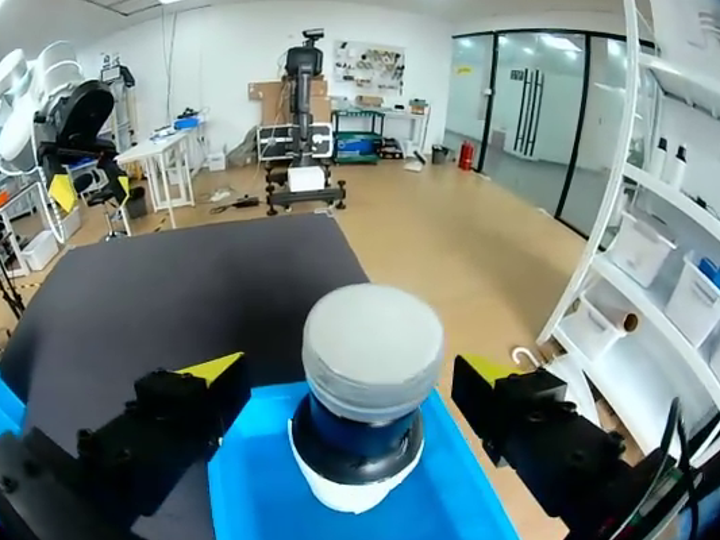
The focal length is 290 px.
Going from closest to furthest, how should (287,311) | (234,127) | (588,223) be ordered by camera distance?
(287,311), (588,223), (234,127)

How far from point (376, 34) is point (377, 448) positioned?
4640 mm

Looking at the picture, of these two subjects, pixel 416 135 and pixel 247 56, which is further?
pixel 416 135

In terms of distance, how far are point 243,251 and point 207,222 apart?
6.620 feet

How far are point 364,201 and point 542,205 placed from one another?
7.106 ft

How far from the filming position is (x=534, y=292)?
64.71 inches

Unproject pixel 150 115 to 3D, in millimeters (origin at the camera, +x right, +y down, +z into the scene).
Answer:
(-2953, -2127, 2752)

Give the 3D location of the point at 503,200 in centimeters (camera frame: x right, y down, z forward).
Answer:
(165.7, -79.7, 295.0)

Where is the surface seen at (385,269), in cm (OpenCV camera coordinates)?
(16.2, -0.4, 180.6)

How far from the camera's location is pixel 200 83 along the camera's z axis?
9.187 ft

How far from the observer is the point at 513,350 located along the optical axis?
49.75 inches

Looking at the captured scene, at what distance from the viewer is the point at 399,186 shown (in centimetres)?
299.3

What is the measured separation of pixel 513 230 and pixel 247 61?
385.7cm

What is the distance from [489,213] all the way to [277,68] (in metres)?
3.297

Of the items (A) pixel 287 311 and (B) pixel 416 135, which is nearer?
(A) pixel 287 311

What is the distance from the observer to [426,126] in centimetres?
398.8

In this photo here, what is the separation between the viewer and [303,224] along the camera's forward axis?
0.559 meters

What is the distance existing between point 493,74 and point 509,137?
3.246 feet

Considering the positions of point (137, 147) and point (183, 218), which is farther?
point (183, 218)

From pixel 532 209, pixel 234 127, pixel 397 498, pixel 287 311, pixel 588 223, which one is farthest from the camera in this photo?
pixel 234 127

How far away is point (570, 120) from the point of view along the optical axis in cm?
215.1

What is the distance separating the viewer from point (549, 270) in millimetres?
1850

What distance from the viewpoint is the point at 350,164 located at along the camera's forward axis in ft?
11.850
